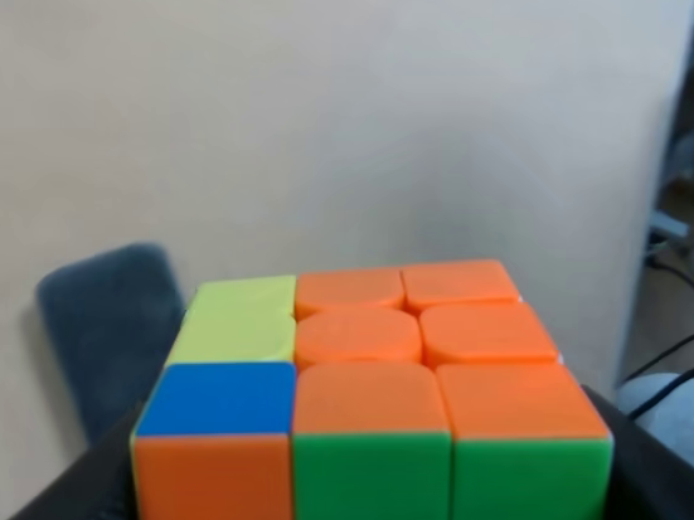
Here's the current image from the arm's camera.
Question: Depth of the surface at (45, 218) from the viewer?
Answer: The depth is 13.6 in.

Question: Farther one, the surface at (505, 316) or the puzzle cube near (368, 422)?
Answer: The surface at (505, 316) sits farther back.

Question: Could you tell me how far apart the surface at (567, 330) and the puzzle cube near (368, 422) really are?
Answer: I get 11.5 in.

